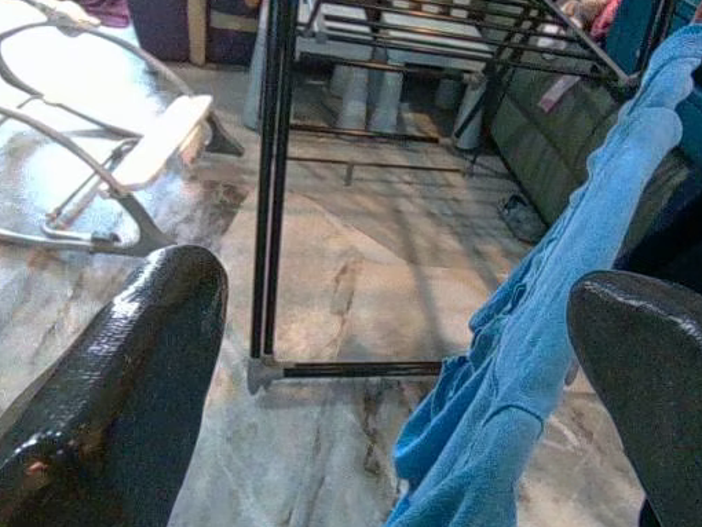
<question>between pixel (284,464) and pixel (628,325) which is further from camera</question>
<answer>Pixel (284,464)</answer>
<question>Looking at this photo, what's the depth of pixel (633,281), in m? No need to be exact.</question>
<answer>Approximately 0.09 meters</answer>
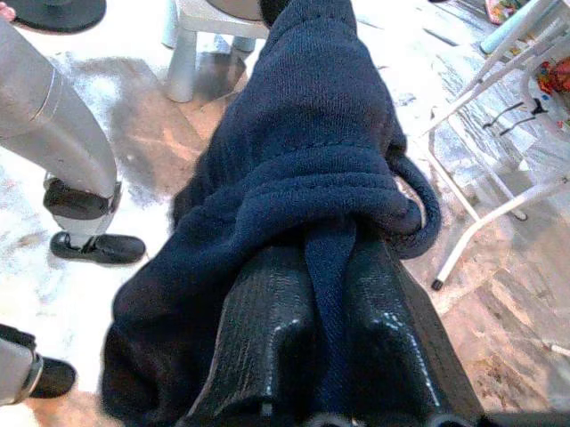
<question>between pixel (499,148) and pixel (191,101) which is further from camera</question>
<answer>Pixel (499,148)</answer>
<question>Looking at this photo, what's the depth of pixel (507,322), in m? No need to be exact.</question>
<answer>Approximately 1.04 meters</answer>
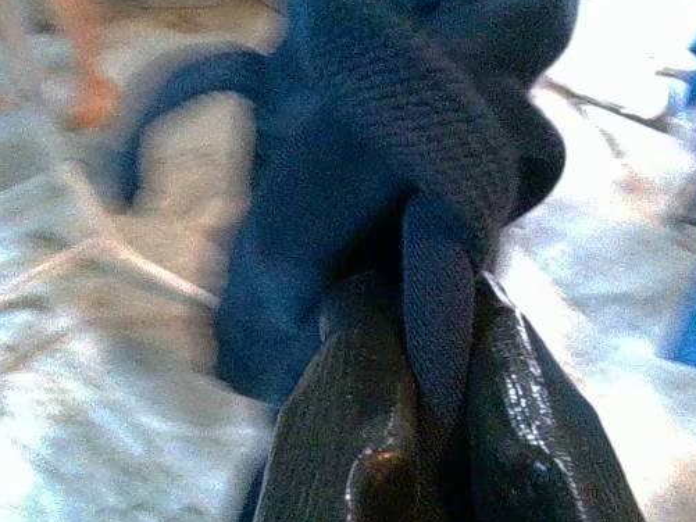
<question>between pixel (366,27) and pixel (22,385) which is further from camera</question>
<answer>Pixel (22,385)</answer>
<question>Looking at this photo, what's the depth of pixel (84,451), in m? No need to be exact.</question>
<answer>Approximately 0.84 meters</answer>
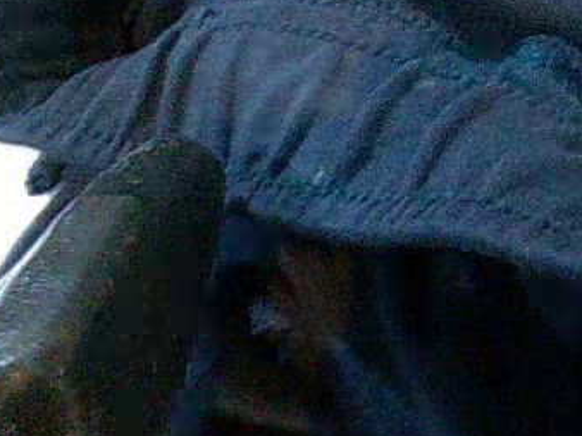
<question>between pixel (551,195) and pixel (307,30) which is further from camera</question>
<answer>Pixel (307,30)</answer>
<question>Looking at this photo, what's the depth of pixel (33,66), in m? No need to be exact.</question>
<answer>Approximately 0.13 meters</answer>
